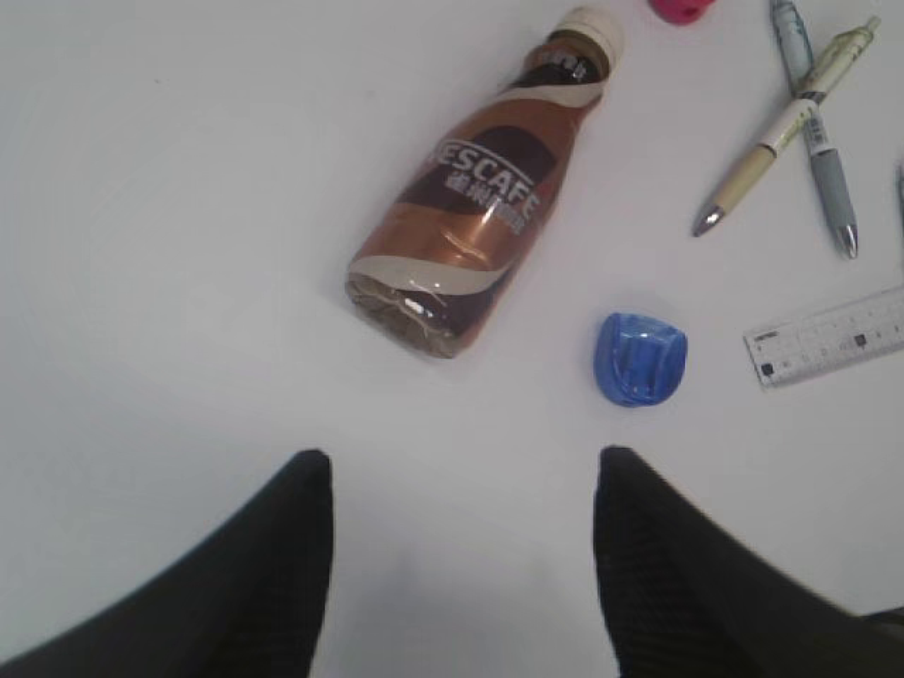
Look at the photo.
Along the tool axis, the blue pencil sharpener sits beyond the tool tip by 18 cm.
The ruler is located 30 cm from the end effector's fingertips.
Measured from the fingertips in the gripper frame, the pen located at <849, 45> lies 19 cm to the right, 7 cm up and 27 cm forward.
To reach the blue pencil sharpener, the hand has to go right.
